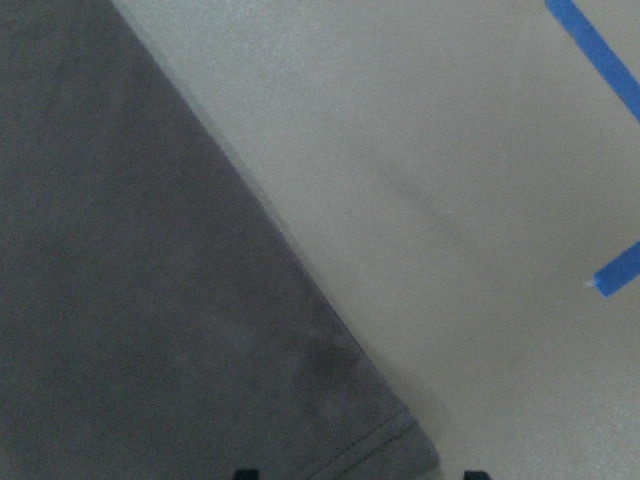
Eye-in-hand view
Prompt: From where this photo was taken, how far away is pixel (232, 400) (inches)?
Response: Around 6.9 inches

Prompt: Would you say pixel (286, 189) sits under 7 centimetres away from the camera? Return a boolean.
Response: False

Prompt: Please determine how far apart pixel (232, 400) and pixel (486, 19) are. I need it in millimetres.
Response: Around 186 millimetres

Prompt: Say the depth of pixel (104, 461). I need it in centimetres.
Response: Around 17.1 centimetres

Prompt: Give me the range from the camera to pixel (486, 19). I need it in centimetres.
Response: Around 19.5 centimetres

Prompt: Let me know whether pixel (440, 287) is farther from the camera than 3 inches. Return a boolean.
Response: True

